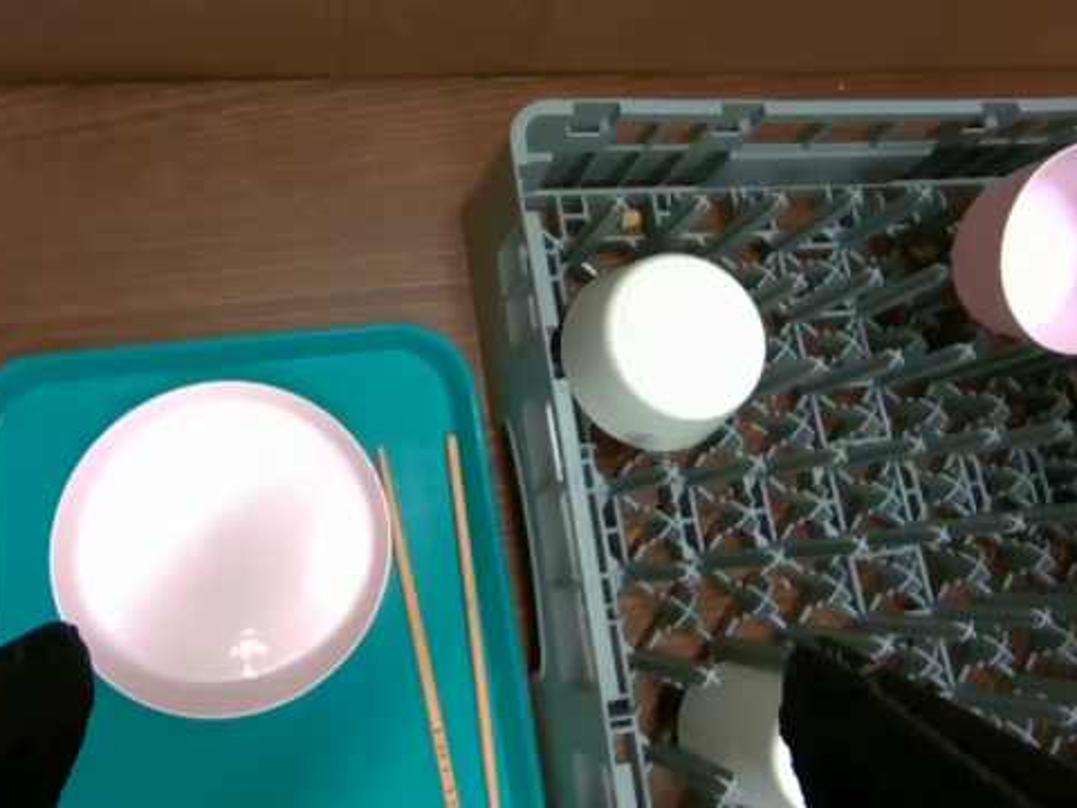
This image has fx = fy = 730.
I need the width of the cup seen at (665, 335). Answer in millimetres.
Something like 114 mm.
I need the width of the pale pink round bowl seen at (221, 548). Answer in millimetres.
Something like 188 mm.
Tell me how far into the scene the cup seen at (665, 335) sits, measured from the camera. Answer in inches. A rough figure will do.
Around 16 in.
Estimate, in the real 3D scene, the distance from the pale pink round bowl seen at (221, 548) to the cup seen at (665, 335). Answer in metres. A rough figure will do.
approx 0.28 m
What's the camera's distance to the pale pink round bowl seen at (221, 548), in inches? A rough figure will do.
Roughly 17 in from the viewpoint.
